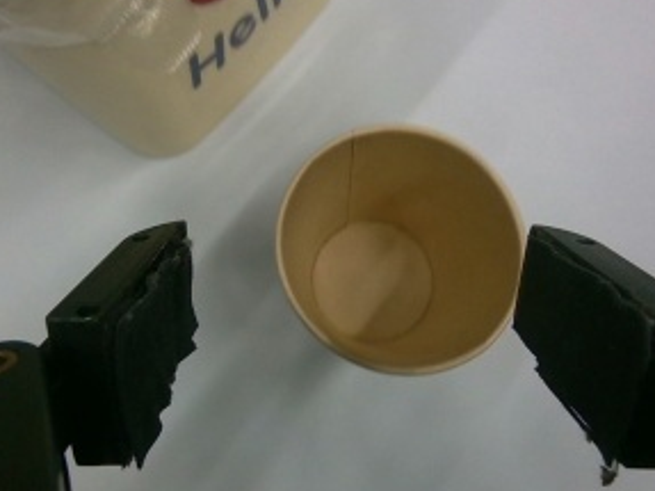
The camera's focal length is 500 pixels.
Let me know the depth of the spot at pixel 181,487. Around 8.1 in.
Checking: how far is the spot at pixel 373,204 from my camera right now? Depth: 8.1 in.
Estimate depth: the spot at pixel 322,318. The camera is 8.5 in from the spot at pixel 322,318.
